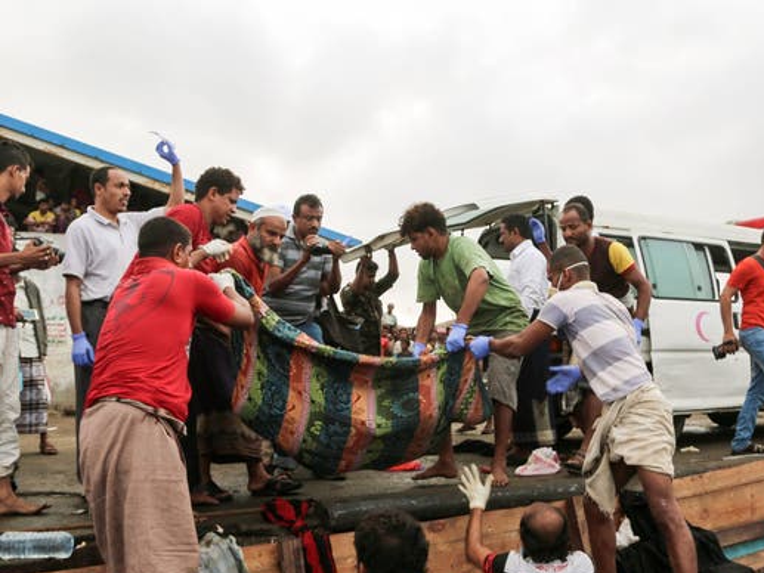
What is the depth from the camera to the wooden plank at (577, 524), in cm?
396.9
